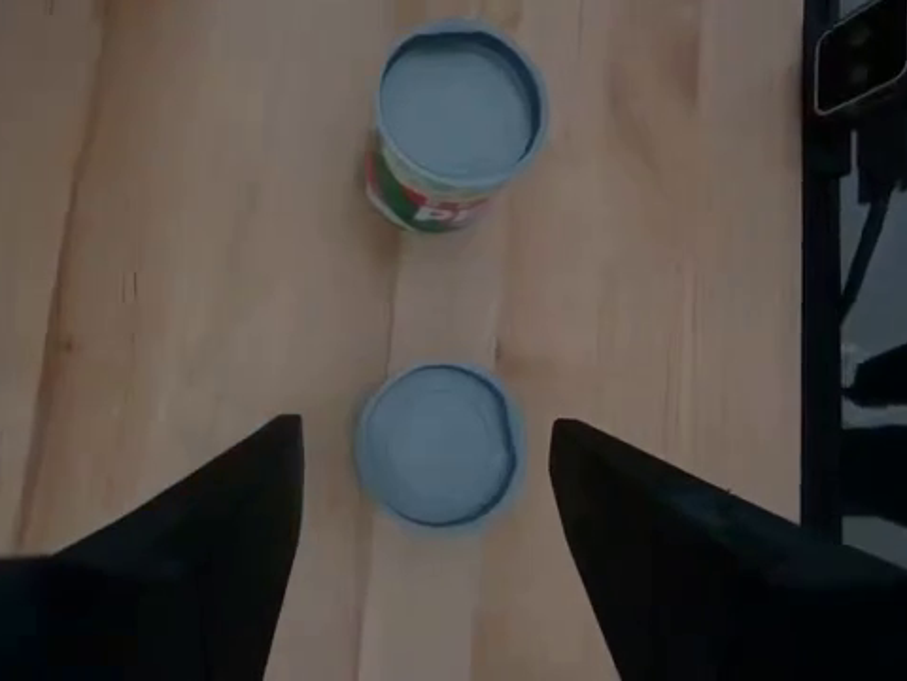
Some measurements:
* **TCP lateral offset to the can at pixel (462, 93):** 0.018 m to the right
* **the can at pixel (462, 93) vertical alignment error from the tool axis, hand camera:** 0.066 m up
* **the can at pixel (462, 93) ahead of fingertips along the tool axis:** 0.146 m
